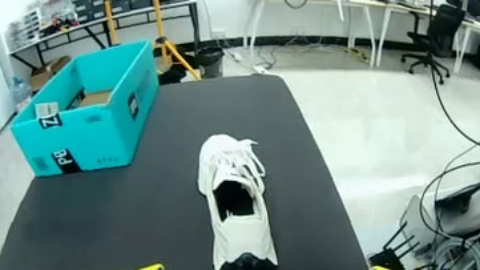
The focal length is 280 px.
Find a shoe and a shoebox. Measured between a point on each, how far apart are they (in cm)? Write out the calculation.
Shoe: at (233, 173), depth: about 39.5 cm
Shoebox: at (81, 123), depth: about 46.2 cm
Difference across the image: about 33.1 cm
Depth difference = 46.2 - 39.5 = 6.7 cm
Straight-line distance = sqrt(difference across the image^2 + depth difference^2) = sqrt(33.1^2 + 6.7^2) = 33.8 cm
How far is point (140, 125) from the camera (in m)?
0.64
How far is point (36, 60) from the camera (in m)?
2.45
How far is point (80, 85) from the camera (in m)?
0.76
